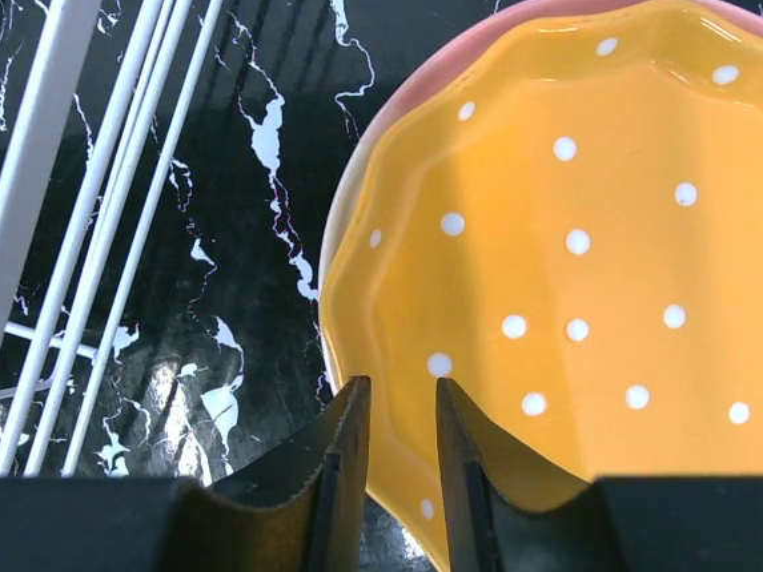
Pulling the orange white-dotted plate at (x=586, y=237) to centre it in the picture: is the leading edge its left or right side?
Answer: left
Of two statements, 'the orange white-dotted plate at (x=586, y=237) is left of the centre' and 'the orange white-dotted plate at (x=586, y=237) is right of the centre', which is true, the first or the second?
Answer: the second
